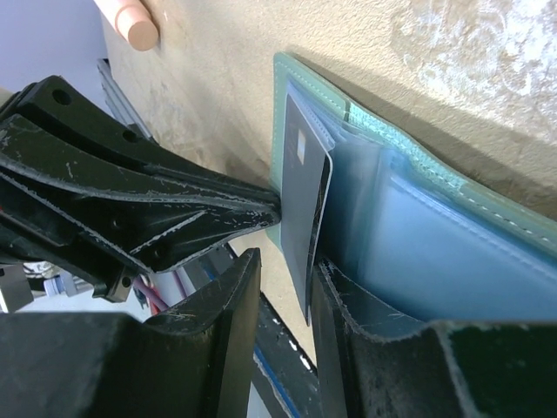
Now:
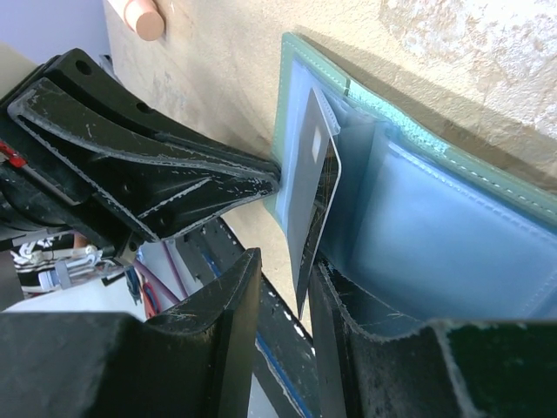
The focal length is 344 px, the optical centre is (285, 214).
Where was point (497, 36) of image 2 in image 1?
[538, 78]
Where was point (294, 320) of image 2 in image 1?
[300, 350]
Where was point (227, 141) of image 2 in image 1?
[225, 162]
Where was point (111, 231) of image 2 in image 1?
[103, 266]
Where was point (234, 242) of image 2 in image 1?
hidden
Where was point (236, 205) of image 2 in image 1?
[234, 236]
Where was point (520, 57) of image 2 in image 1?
out of view
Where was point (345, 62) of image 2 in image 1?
[352, 91]
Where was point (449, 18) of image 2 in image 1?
[477, 52]
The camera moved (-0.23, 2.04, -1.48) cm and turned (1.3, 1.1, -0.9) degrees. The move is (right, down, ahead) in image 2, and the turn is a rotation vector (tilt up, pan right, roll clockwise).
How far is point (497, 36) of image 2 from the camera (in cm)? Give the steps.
Same point in image 1: (538, 78)
Lens distortion: small
Corrected for the turn = (538, 78) rotated by (-1.3, -1.1, 0.9) degrees = (528, 93)
Shift in y = 93 - 36 = 57 px
Pixels from centre = 93 - 214 = -121 px
Depth = (focal length * move down - pixels from centre * move ahead) / shift = (344 * 2.04 - (-121) * (-1.48)) / 57 = (701.76 - 179.08) / 57 = 522.68 / 57 = 9.2 cm
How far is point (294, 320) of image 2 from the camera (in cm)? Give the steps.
Same point in image 1: (300, 350)
Lens distortion: small
Corrected for the turn = (300, 350) rotated by (-1.3, -1.1, 0.9) degrees = (291, 359)
Shift in y = 359 - 320 = 39 px
Pixels from centre = 359 - 214 = 145 px
Depth = (focal length * move down - pixels from centre * move ahead) / shift = (344 * 2.04 - 145 * (-1.48)) / 39 = (701.76 - (-214.6)) / 39 = 916.36 / 39 = 23.5 cm
